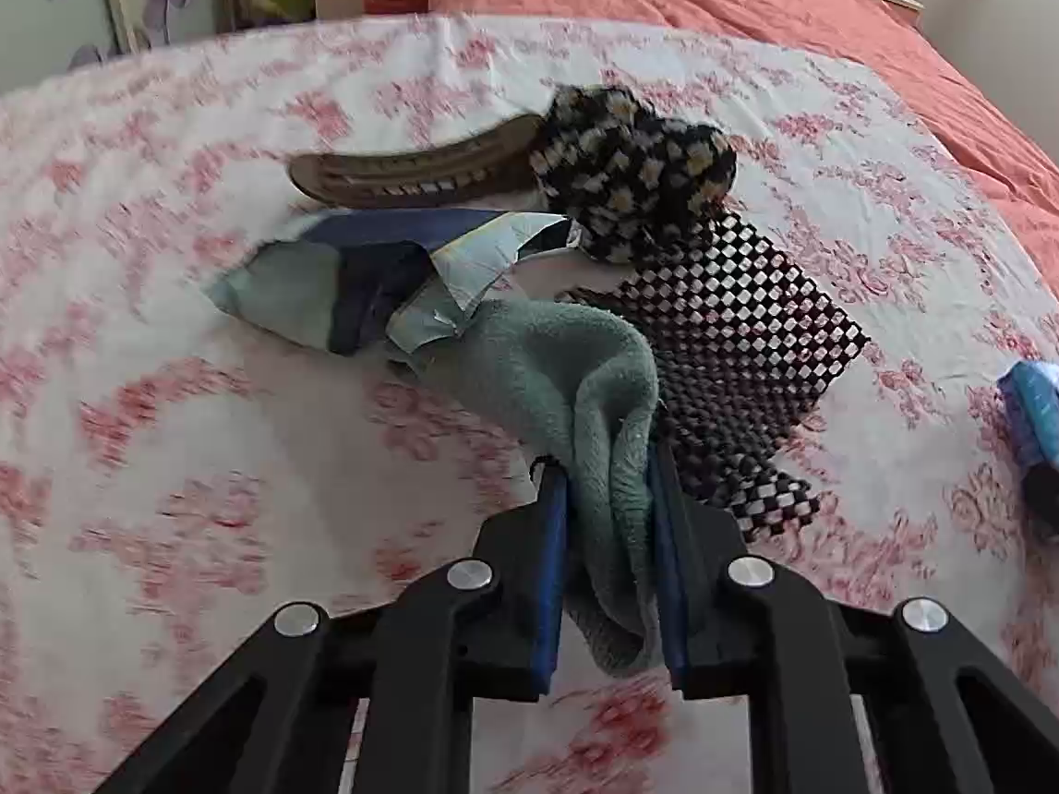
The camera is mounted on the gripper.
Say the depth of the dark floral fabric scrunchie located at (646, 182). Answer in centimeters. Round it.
The depth is 17 centimeters.
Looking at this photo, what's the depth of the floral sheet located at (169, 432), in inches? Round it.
I'd say 5 inches.
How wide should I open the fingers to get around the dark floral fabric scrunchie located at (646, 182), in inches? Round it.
Around 3 inches across.
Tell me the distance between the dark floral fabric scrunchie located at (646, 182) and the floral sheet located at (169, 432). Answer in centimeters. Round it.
Somewhere around 17 centimeters.
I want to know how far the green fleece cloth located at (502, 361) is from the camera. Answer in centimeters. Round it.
13 centimeters or so.
